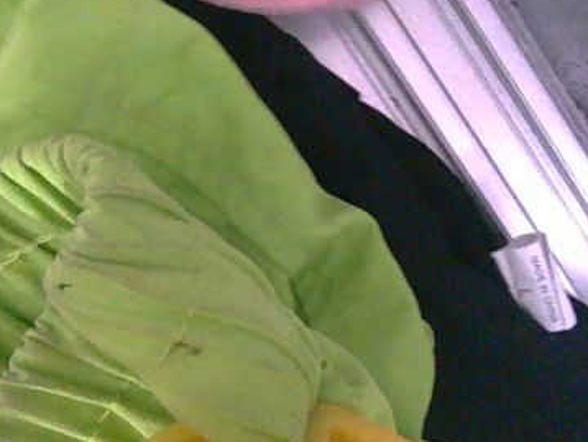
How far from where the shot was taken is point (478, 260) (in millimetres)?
192

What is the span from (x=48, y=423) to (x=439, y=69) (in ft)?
0.58

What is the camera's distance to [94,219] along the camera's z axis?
3.35 inches

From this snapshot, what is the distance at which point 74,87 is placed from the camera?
0.12 m

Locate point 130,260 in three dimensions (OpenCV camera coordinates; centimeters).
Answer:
(-2.1, 0.5, 8.4)

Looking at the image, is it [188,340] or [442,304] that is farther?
[442,304]

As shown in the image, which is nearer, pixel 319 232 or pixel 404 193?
pixel 319 232

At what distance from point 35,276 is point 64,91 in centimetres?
3.6

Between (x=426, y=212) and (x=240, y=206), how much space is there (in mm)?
63

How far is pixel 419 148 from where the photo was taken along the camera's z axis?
0.19 metres

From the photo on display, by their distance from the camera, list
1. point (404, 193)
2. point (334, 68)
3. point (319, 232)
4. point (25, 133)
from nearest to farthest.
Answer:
point (25, 133)
point (319, 232)
point (404, 193)
point (334, 68)

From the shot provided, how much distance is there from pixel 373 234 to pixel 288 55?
5.3 cm

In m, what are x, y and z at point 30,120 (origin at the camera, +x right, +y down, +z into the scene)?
(-0.051, -0.020, 0.122)

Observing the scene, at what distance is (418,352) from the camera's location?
155mm

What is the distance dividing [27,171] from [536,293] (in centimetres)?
15.1

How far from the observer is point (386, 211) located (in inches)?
6.84

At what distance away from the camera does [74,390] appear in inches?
3.93

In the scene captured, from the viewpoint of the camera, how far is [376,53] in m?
0.22

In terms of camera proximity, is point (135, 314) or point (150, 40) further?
point (150, 40)

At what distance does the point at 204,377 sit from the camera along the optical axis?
0.261 feet

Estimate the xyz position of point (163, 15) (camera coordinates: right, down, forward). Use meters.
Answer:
(-0.026, -0.041, 0.125)

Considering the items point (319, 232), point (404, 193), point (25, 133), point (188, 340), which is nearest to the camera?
point (188, 340)

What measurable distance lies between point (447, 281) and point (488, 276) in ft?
0.06
